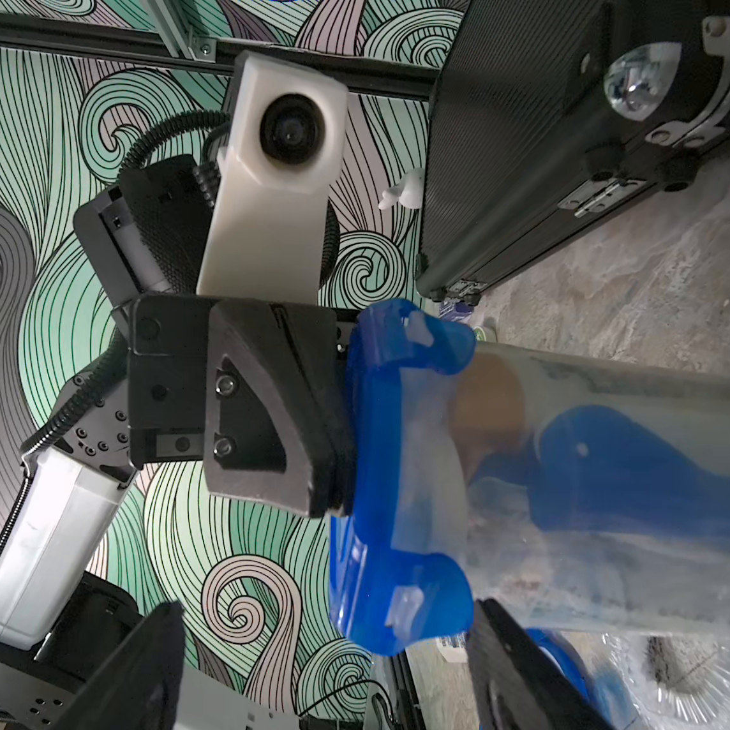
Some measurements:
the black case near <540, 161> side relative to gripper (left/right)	right
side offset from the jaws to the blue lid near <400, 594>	right: 0.018 m
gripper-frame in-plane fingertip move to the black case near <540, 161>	right: 0.106 m and up: 0.083 m
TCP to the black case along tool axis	0.167 m
